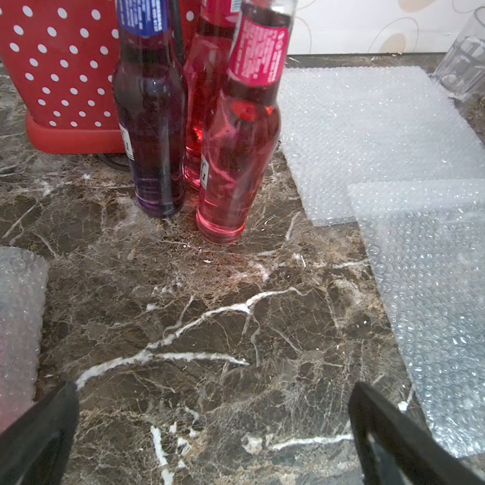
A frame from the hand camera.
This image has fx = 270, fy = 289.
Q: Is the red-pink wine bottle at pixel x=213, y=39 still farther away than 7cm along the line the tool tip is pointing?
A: yes
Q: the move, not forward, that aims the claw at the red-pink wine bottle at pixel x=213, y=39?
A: 0.0cm left; 12.1cm up
